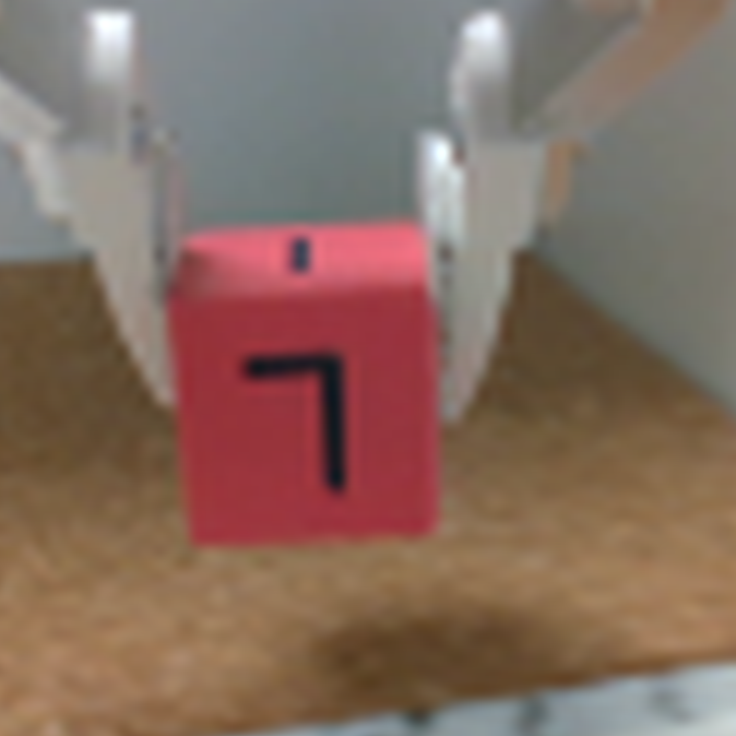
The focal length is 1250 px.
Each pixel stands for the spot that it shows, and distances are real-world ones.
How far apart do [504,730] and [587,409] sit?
0.134 metres

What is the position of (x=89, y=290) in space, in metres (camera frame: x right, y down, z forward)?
(-0.101, -0.028, 0.452)

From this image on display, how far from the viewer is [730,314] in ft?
1.106

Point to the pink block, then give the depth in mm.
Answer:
(302, 385), 160 mm

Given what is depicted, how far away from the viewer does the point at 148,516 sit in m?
0.283

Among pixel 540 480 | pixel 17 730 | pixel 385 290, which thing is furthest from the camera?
pixel 540 480

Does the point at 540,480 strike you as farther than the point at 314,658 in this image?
Yes

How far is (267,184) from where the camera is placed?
526mm

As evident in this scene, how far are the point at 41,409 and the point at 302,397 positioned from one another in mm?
204

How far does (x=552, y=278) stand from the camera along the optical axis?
1.479 feet

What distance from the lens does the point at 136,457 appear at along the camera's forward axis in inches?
12.36

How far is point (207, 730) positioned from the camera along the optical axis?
0.211m

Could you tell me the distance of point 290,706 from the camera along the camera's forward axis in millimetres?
216

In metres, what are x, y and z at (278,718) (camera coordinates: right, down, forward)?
(-0.015, 0.060, 0.213)

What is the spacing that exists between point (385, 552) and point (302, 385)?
0.368 feet

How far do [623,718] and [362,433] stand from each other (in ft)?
0.300

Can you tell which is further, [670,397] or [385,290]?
[670,397]

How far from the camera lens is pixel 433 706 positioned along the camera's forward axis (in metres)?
0.217
